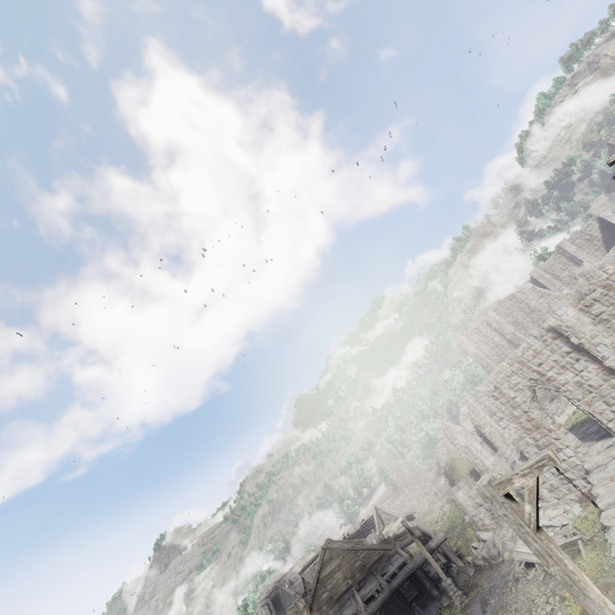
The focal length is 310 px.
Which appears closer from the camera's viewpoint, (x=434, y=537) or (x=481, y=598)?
(x=481, y=598)

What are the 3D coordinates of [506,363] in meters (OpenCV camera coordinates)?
(12.24, 3.45, 18.88)

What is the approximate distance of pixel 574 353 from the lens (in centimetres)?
1642

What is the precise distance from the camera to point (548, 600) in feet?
42.9

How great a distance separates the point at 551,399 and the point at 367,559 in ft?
78.5

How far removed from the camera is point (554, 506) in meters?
17.8

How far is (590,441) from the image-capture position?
18.0 metres

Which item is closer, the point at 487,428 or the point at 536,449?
the point at 536,449

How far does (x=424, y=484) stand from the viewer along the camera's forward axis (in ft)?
225

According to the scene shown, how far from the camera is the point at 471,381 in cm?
7662

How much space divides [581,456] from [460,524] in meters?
14.6

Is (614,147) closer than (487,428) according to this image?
No

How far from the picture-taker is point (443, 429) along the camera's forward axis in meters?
27.4

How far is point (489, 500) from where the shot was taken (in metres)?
5.41

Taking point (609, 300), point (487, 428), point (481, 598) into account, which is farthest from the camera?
point (487, 428)

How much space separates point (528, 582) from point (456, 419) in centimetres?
6772

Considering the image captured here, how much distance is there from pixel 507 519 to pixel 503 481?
643 millimetres

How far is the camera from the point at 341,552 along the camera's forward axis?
23.0 m

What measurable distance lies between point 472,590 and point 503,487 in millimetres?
19240

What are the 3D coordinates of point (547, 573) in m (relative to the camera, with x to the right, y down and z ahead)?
(11.24, 12.46, 14.42)

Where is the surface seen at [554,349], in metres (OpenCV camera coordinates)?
(13.68, 2.31, 17.00)

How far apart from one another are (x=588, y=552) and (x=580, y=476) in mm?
5069

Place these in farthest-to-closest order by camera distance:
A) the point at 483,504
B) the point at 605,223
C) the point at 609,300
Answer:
the point at 605,223
the point at 483,504
the point at 609,300
